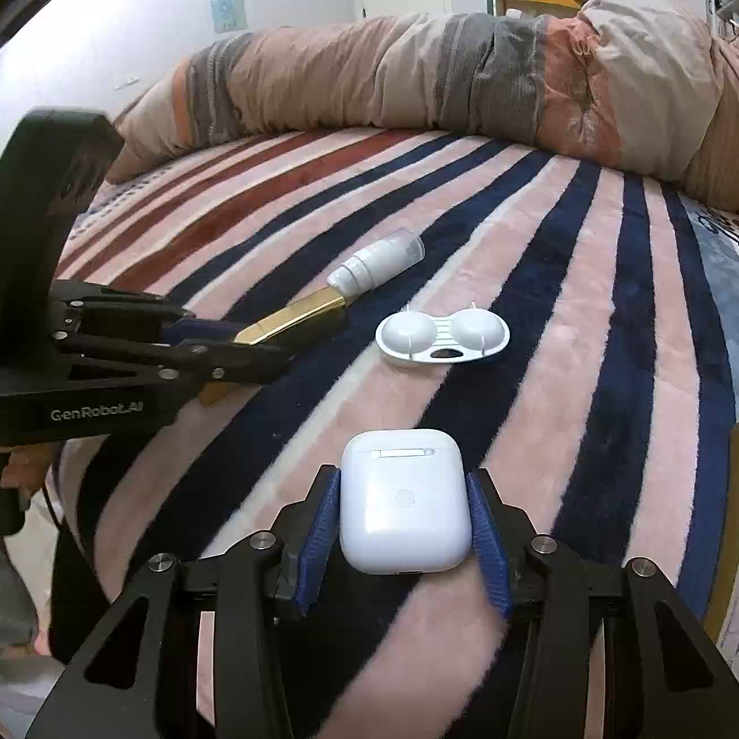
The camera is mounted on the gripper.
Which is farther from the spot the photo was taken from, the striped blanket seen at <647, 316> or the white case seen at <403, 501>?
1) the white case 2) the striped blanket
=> 2
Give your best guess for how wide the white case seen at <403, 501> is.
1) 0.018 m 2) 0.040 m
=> 2
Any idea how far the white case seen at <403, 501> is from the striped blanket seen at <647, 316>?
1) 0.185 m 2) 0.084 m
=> 1
